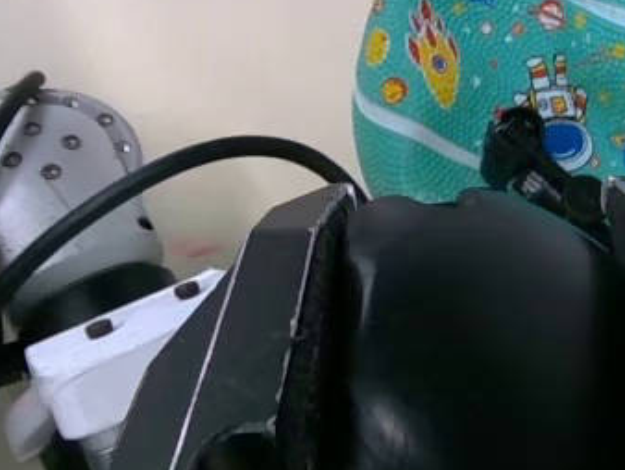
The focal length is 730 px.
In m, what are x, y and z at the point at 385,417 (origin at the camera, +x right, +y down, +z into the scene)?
(0.007, 0.017, 0.068)

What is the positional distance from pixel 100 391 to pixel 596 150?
6.05 inches

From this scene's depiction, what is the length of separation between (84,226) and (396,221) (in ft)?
0.45

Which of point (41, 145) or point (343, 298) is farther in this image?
point (41, 145)

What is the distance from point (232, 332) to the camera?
6.6cm

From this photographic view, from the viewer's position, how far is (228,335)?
0.07 meters

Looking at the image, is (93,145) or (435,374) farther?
(93,145)

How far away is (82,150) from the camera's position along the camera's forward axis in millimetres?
236

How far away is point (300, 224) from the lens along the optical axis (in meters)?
0.08

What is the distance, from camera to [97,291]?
0.708 ft

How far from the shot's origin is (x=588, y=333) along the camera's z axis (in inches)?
2.79

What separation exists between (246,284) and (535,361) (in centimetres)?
2.9

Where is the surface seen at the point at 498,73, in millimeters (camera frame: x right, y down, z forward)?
(60, -52, 225)

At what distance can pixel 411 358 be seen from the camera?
0.230 feet

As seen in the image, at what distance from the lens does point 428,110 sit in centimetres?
23.7

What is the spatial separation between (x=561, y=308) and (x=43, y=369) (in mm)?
138

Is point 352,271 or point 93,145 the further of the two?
point 93,145

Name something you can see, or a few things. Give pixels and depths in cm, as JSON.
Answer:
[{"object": "black T-handle", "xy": [490, 408], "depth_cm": 6.7}]
